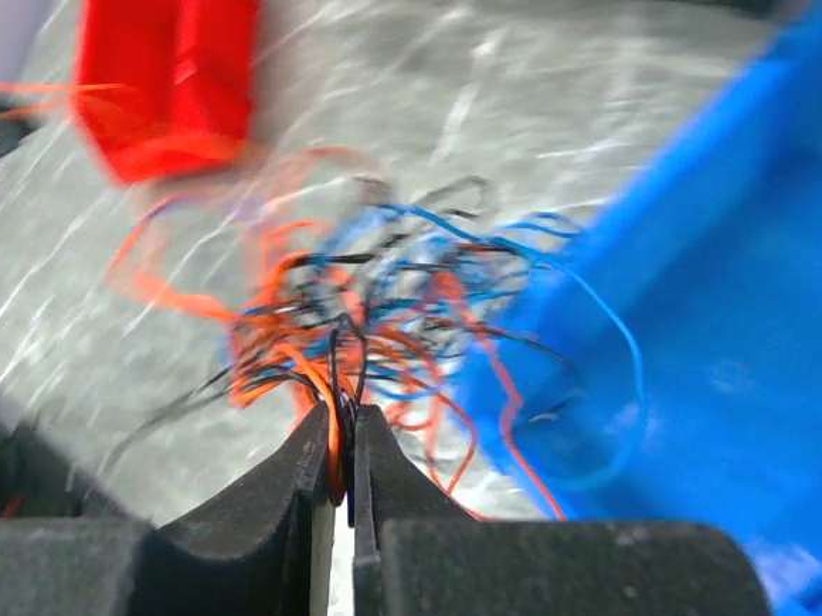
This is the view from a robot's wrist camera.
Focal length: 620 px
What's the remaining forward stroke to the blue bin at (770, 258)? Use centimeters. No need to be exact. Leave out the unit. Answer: 15
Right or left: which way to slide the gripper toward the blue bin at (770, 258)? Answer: right
